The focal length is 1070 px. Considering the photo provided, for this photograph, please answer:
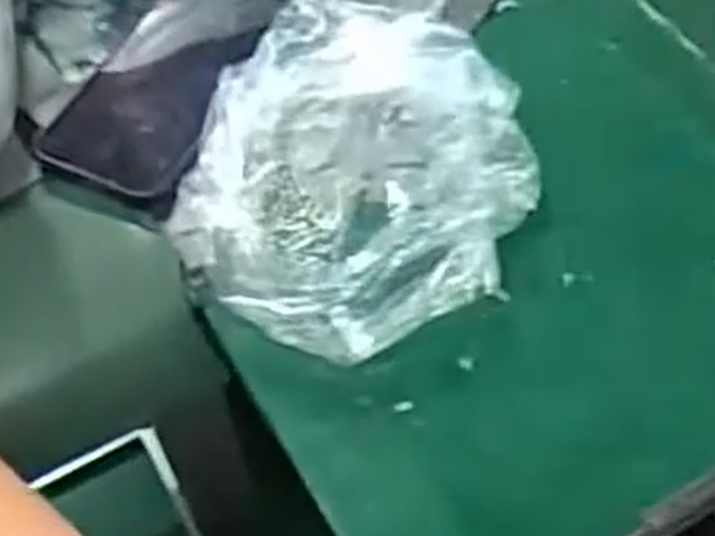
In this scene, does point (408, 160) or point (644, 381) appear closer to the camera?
point (644, 381)

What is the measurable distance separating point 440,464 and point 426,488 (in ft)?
0.04

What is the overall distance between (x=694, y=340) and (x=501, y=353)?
8.1cm

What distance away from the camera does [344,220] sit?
0.50 metres

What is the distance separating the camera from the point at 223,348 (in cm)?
46.5

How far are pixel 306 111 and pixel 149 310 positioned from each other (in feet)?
0.39

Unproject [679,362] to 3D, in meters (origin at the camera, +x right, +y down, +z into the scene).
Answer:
(0.134, 0.039, 0.448)

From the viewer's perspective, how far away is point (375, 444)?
1.439ft

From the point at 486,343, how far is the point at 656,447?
0.08 metres

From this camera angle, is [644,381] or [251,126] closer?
[644,381]

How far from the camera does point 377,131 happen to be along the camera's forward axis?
1.606 feet

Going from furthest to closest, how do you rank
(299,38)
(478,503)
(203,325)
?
(299,38) > (203,325) > (478,503)

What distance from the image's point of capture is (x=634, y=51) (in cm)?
55.7

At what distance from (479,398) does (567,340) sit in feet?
0.16

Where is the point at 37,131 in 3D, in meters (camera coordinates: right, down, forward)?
(-0.160, -0.068, 0.530)

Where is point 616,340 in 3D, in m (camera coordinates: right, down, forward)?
(0.112, 0.031, 0.462)

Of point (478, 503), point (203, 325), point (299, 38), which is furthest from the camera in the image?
point (299, 38)

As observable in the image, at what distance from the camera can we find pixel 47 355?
469 mm

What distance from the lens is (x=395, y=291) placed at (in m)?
0.46

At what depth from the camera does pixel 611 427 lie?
1.413 ft

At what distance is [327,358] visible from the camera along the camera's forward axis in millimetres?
455

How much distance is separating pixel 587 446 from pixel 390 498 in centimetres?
8.1
